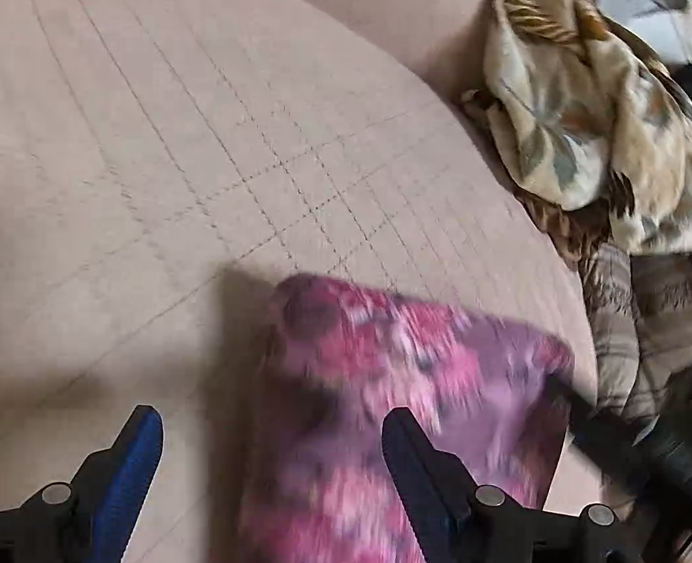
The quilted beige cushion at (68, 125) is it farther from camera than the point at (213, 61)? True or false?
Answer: False.
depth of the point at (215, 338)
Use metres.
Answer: 0.170
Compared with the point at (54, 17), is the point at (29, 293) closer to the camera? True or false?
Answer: True.
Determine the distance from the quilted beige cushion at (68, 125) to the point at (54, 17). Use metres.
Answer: 0.097
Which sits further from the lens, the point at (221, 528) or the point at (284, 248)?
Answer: point at (284, 248)
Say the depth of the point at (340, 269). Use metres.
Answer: 0.240
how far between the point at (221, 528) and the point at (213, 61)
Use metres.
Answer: 0.271
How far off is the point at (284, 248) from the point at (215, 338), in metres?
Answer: 0.068
